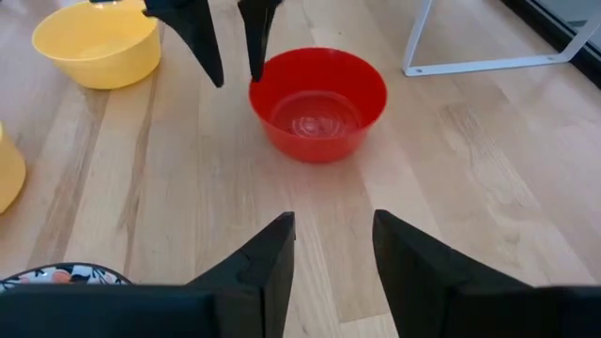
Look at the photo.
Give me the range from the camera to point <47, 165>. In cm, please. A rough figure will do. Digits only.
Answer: 27
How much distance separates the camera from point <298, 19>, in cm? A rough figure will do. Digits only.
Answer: 42
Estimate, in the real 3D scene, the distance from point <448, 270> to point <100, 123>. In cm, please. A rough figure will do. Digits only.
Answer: 33
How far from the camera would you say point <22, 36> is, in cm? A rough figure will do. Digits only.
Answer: 38
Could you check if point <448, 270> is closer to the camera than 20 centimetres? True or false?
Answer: true
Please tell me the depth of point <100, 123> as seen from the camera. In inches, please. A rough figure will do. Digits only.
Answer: 12
